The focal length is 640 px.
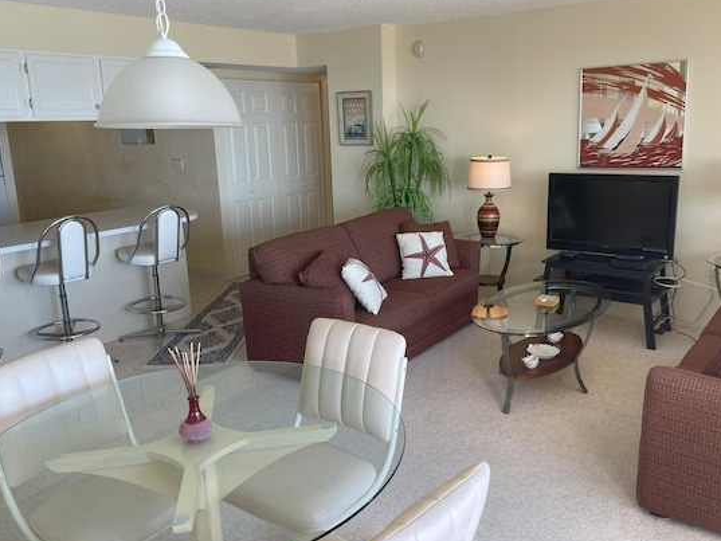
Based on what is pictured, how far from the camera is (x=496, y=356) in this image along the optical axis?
435 centimetres

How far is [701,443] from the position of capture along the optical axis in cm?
233

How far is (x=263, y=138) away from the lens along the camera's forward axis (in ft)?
21.7

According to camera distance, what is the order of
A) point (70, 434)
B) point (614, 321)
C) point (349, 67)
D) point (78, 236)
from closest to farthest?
point (70, 434)
point (78, 236)
point (614, 321)
point (349, 67)

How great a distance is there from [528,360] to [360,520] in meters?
1.42

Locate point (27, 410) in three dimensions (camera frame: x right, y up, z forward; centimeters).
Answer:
(-116, -49, 228)

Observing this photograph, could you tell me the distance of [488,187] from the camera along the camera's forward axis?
495 cm

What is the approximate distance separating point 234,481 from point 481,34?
4.54 meters

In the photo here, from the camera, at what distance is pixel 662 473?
8.09 feet

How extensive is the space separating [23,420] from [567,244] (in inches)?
156

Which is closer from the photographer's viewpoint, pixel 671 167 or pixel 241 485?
pixel 241 485

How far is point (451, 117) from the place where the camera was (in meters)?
5.61

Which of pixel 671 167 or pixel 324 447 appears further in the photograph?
pixel 671 167

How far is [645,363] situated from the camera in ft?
13.5

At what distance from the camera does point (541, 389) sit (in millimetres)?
3777

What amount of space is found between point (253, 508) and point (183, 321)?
3.71 metres

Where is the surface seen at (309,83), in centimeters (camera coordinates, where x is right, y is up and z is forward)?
(-56, 207, 704)

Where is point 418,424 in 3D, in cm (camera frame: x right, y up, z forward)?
(31, -83, 342)

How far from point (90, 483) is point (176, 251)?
2.95m

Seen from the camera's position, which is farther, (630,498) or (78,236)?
(78,236)

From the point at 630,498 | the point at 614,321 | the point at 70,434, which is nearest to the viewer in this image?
the point at 70,434

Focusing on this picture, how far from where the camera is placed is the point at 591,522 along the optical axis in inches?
100

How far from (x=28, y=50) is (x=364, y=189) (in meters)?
2.96
